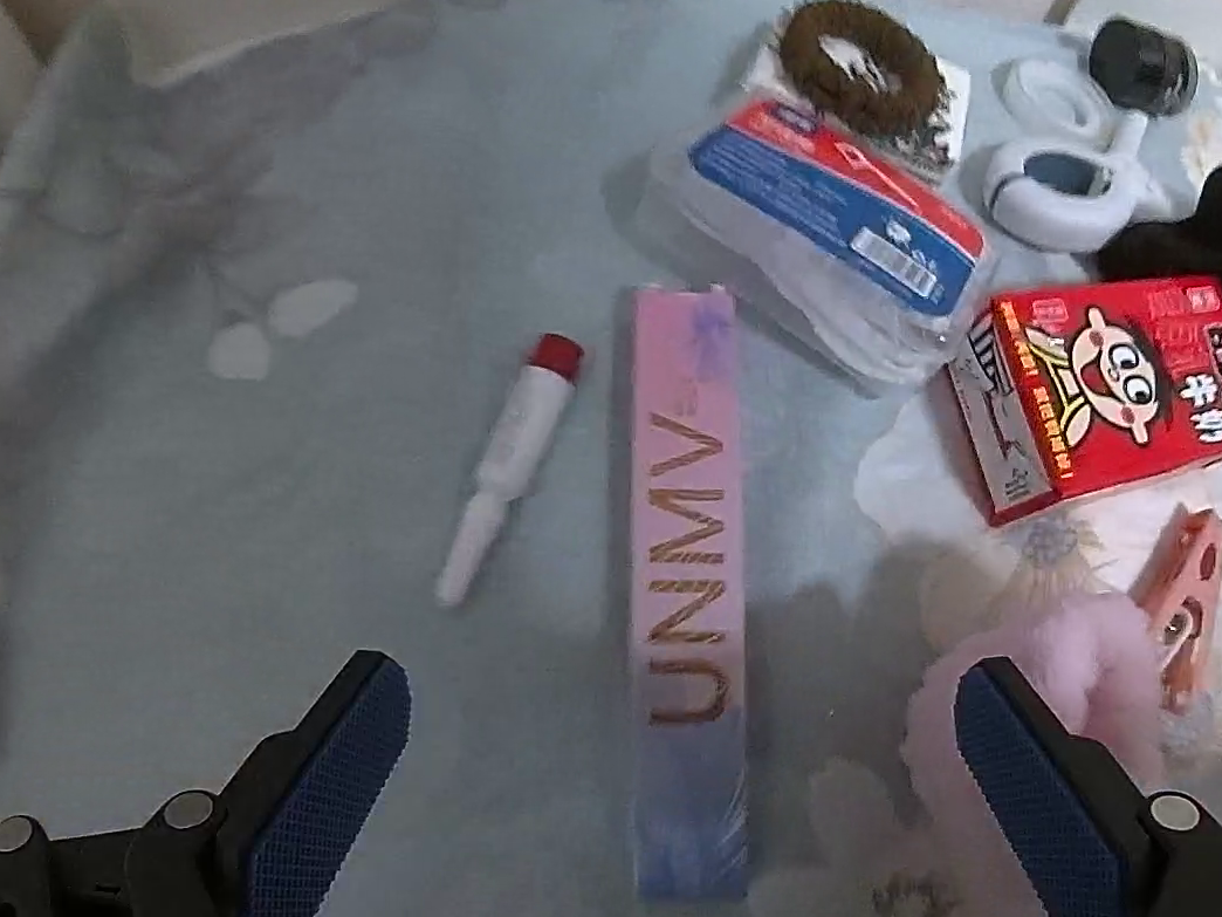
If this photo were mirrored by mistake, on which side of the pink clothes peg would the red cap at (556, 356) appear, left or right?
right
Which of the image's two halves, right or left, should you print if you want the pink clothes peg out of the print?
left
